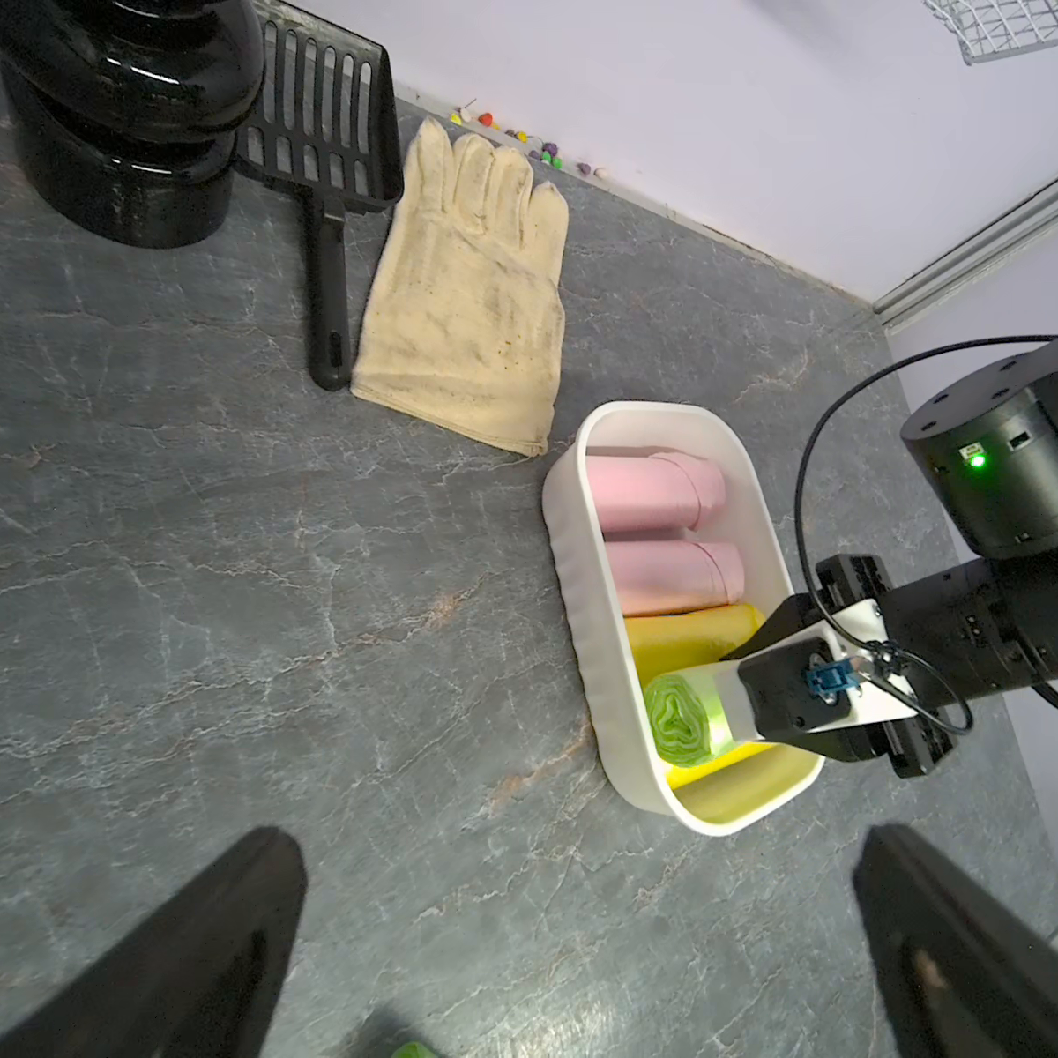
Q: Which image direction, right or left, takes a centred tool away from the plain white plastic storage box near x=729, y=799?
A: Left.
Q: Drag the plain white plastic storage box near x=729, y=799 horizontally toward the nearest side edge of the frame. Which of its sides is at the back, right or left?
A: Left.
